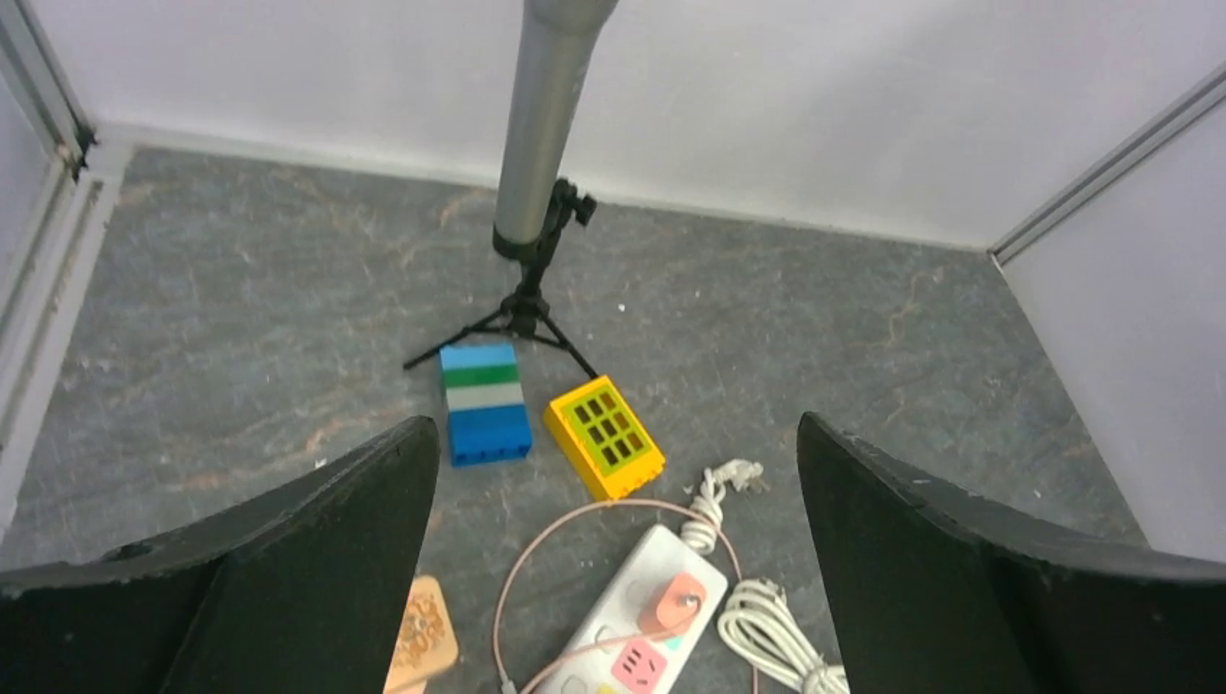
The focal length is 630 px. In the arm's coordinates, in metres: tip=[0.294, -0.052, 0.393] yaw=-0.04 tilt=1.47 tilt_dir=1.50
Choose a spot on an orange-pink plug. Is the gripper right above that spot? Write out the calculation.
Orange-pink plug: pixel (672, 600)
Spot straight below the gripper: (456, 651)
Offset right in the picture ≈ 0.142 m
Offset up in the picture ≈ 0.030 m
Picture right, in the arm's axes = (cos(yaw), sin(yaw)) = (cos(-0.04), sin(-0.04)) = (0.999, -0.040)
Picture up, in the arm's axes = (-sin(yaw), cos(yaw)) = (0.040, 0.999)
Move = offset right × picture right + offset up × picture up = 0.142 × (0.999, -0.040) + 0.030 × (0.040, 0.999) = (0.143, 0.024) m
New position = tip + move = (0.294, -0.052) + (0.143, 0.024) = (0.437, -0.028) m
Length of the move = √(0.143² + 0.024²) = 0.145 m
Lined up (within 0.02 m)? 0.145 ≥ 0.02, so no
